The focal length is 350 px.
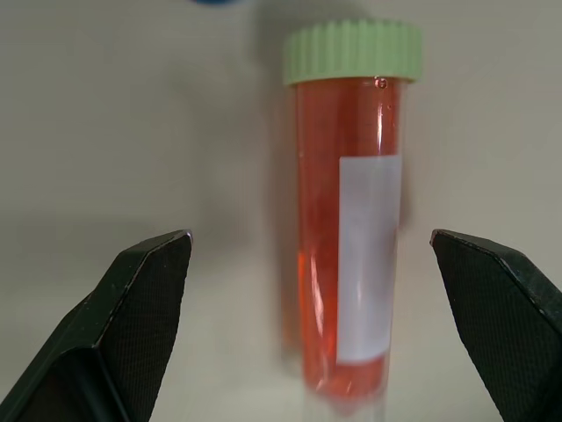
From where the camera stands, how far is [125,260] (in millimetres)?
72

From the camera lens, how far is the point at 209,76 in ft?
0.345

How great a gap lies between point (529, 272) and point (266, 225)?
2.95 inches

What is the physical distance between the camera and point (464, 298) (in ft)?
0.276

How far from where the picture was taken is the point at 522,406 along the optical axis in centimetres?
6.4

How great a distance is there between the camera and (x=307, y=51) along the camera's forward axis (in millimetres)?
86

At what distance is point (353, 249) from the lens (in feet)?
0.318

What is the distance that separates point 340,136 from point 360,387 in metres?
0.078

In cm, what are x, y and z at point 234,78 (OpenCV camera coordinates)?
(-1.4, -4.1, 10.6)

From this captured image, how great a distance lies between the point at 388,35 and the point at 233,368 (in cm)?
12.1

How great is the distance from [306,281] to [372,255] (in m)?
0.022

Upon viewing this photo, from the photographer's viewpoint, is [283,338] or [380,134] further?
[283,338]

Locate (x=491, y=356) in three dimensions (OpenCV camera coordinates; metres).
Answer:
(0.045, 0.031, 0.074)

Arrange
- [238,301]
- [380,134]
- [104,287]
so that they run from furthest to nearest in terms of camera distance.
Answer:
[238,301]
[380,134]
[104,287]

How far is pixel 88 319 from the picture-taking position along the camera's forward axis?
0.060 meters

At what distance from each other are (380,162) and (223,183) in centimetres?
5.1

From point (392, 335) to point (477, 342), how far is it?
4.5 centimetres

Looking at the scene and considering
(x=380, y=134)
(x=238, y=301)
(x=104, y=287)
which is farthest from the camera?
(x=238, y=301)

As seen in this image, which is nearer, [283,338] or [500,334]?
[500,334]

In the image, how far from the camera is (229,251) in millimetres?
121

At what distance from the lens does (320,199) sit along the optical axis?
0.319ft

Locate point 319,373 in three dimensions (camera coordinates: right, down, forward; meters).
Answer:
(0.013, 0.052, 0.112)

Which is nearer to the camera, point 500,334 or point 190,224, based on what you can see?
point 500,334
